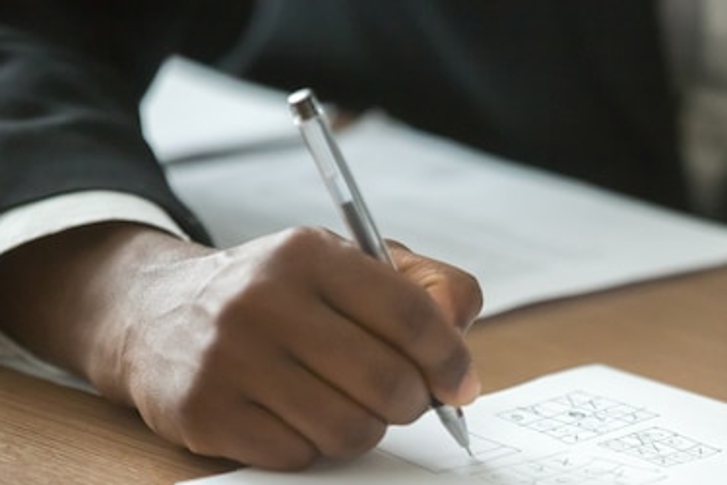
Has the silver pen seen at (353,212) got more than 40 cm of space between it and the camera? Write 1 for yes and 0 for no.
1

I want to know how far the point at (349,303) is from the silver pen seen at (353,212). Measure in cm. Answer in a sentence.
My estimate is 3.6 cm.

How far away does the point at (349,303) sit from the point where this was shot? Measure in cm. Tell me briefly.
Estimated at 89.6 cm.

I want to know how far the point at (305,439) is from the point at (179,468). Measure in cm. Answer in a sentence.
I get 5.0 cm.

